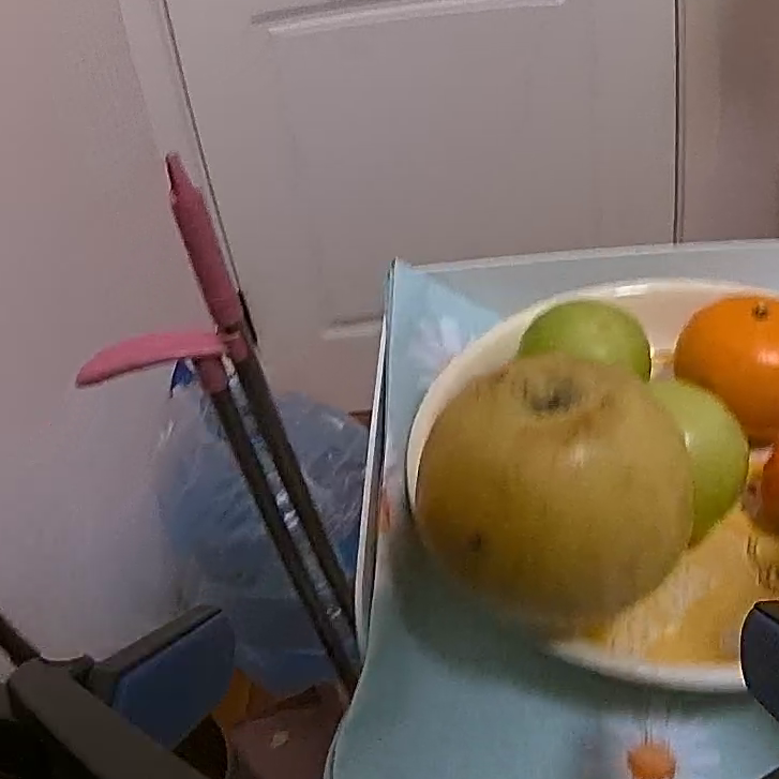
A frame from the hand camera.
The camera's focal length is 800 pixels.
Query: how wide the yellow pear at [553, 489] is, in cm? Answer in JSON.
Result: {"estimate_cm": 7.0}
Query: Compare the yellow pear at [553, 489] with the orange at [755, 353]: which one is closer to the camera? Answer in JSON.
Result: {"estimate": "yellow pear"}
